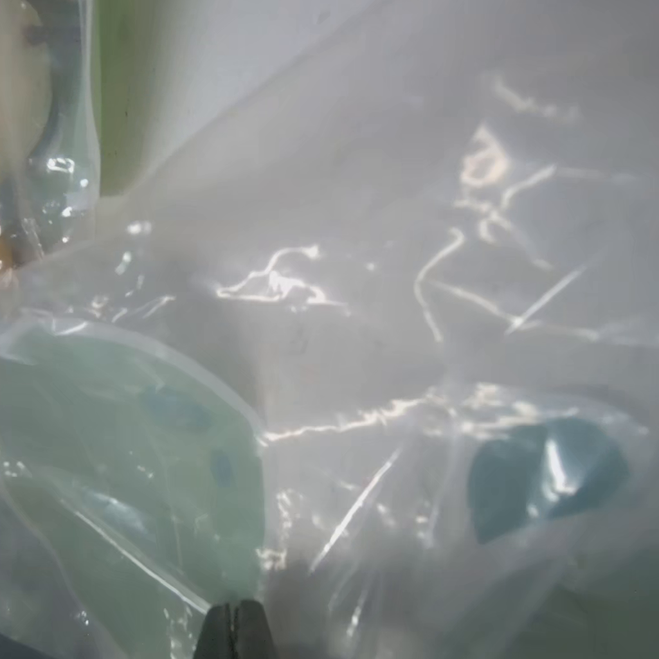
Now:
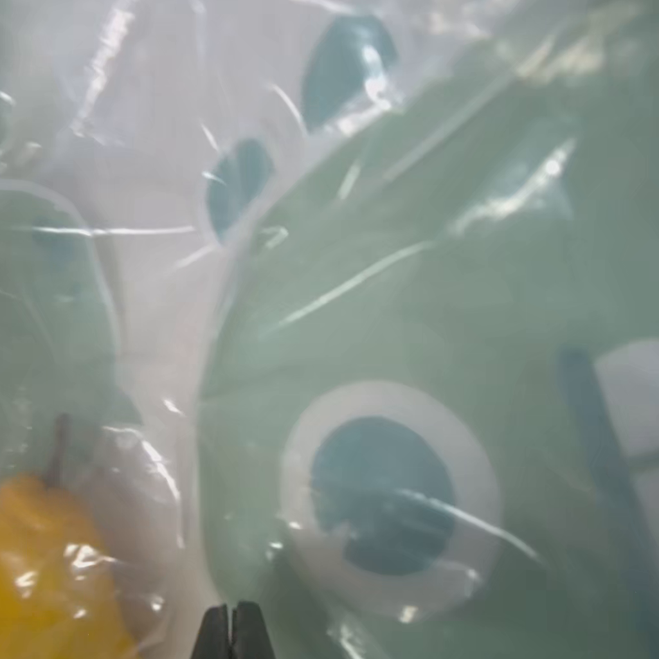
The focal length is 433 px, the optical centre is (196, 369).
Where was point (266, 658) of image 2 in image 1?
on the gripper
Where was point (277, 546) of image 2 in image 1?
out of view
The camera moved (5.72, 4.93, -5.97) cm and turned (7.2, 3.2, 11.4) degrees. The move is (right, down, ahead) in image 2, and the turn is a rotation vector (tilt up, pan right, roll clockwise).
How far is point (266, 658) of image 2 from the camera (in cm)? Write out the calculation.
In image 1: it moves with the camera, so can't triangulate
Depth ≈ 7.5 cm
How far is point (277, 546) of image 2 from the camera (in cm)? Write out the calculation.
In image 1: out of view, so can't triangulate
Depth ≈ 10.2 cm
